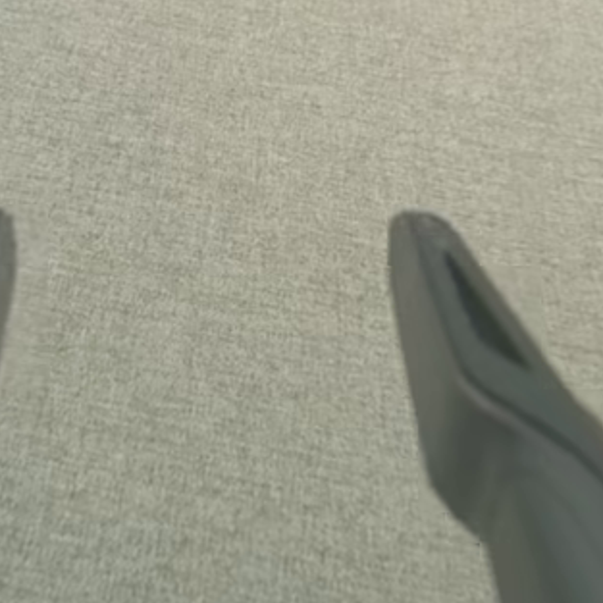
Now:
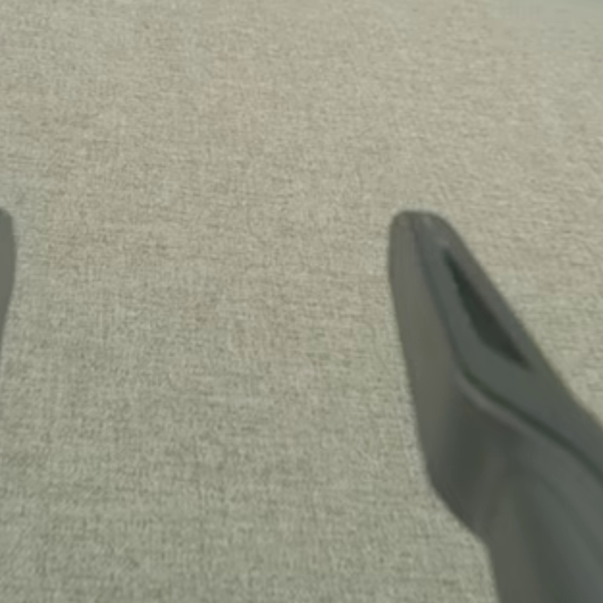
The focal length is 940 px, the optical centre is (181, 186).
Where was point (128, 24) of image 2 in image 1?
out of view
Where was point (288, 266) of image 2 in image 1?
[435, 136]
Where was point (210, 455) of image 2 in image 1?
[347, 288]
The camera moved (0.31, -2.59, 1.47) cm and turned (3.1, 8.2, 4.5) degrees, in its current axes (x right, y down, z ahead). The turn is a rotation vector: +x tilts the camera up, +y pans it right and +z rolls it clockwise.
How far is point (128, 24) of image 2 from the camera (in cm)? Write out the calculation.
Same point in image 1: out of view, so can't triangulate
Depth by eye ≈ 35.9 cm
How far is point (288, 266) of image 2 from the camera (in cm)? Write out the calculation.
Same point in image 1: (435, 136)
Lens distortion: small
Without the rotation = (435, 136) rotated by (-3.1, -8.2, -4.5) degrees = (292, 174)
Disparity in y = 174 - 266 = -92 px
Pixels from centre = 174 - 186 = -12 px
Depth = (focal length × move down - pixels from centre × move ahead) / disparity = (940 × (-2.59) - (-12) × 1.47) / (-92) = (-2434.6 - (-17.64)) / (-92) = -2416.96 / (-92) = 26.3 cm
